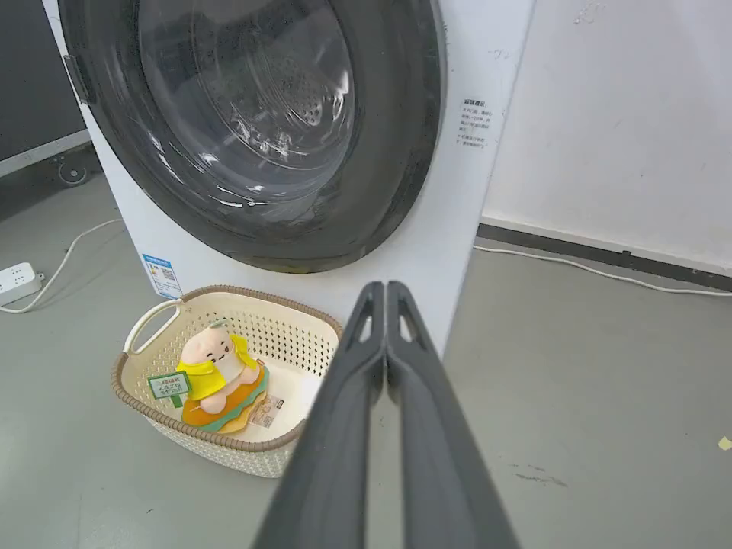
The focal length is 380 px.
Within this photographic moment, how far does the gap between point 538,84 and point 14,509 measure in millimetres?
1177

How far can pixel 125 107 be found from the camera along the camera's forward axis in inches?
19.70

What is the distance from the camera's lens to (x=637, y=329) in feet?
2.623

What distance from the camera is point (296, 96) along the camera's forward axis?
0.483 metres

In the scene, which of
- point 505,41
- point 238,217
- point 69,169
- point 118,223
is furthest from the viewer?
point 69,169

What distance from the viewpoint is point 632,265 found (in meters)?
0.939

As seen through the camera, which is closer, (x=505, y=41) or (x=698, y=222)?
(x=505, y=41)

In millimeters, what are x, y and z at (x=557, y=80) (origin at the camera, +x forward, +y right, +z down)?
(770, 406, -413)

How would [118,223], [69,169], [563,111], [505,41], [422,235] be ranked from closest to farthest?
1. [505,41]
2. [422,235]
3. [563,111]
4. [118,223]
5. [69,169]

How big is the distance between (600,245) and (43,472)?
121.0 centimetres

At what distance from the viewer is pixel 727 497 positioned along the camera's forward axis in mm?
533

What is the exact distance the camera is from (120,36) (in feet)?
1.500

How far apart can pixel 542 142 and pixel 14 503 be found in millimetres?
1161

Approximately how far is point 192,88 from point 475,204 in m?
0.427

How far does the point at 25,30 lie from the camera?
952 mm

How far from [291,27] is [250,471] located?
0.578 metres

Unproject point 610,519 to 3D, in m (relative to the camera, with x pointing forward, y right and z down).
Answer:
(0.518, 0.352, 0.354)

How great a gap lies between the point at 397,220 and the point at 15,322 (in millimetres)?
871

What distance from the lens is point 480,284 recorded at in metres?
0.909

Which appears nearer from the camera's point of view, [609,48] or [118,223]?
[609,48]

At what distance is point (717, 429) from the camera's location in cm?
61.8

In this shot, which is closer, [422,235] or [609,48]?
[422,235]

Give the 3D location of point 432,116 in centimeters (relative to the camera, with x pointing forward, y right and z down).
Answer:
(34.2, 6.1, -14.7)
